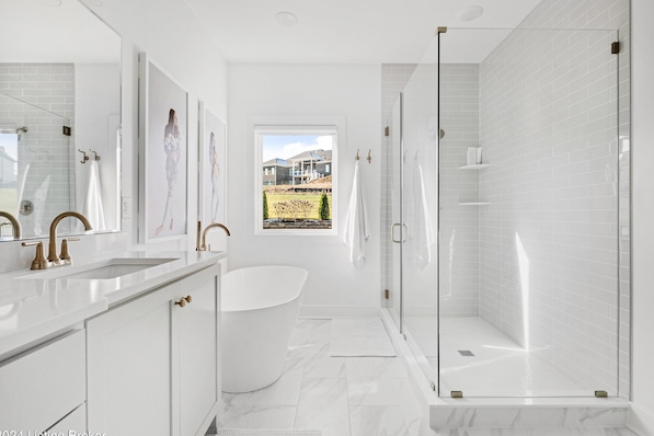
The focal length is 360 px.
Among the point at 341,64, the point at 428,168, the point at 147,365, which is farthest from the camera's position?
the point at 341,64

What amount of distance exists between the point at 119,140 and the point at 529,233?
86.8 inches

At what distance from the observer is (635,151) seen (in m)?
1.72

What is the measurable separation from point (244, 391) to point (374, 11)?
9.09ft

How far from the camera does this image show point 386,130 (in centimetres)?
359

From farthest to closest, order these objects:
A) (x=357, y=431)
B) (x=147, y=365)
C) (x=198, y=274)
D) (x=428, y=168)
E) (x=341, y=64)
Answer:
(x=341, y=64), (x=428, y=168), (x=357, y=431), (x=198, y=274), (x=147, y=365)

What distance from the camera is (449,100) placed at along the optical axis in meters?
1.93

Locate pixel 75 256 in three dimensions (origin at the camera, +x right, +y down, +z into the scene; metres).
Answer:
(-1.03, 0.16, 1.49)

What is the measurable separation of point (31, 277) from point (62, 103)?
70cm

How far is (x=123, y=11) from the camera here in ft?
6.00

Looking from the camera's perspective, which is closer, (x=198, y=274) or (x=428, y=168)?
(x=198, y=274)

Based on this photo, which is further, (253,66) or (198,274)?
(253,66)

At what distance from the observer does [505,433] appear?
5.60 feet

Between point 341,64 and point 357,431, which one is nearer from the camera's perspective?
point 357,431

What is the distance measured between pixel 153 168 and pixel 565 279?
7.82 feet

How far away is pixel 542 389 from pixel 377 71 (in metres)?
3.03

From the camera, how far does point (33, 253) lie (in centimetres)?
129

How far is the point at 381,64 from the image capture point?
11.8 ft

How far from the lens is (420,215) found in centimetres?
239

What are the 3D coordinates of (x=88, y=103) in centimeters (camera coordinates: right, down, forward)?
(-100, -48, 153)

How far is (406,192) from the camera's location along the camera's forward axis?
110 inches

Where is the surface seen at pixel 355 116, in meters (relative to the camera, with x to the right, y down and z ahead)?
(0.29, -1.02, 3.63)

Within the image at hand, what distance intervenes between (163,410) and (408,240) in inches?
81.2
